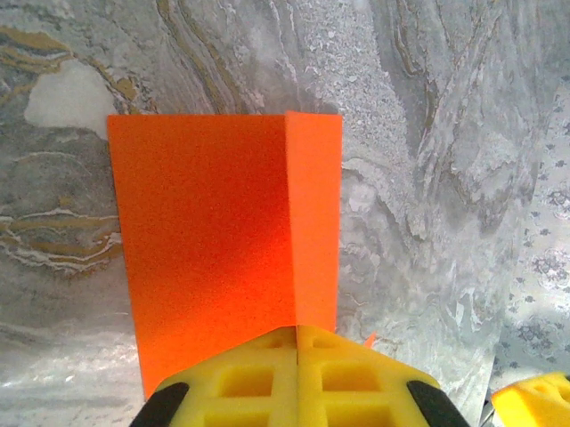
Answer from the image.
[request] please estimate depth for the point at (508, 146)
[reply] 14.4 in
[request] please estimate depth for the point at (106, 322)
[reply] 3.9 in
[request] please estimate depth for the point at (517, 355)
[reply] 23.2 in
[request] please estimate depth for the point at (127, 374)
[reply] 4.2 in
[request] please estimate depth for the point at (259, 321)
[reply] 4.9 in
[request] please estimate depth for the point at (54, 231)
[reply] 3.4 in
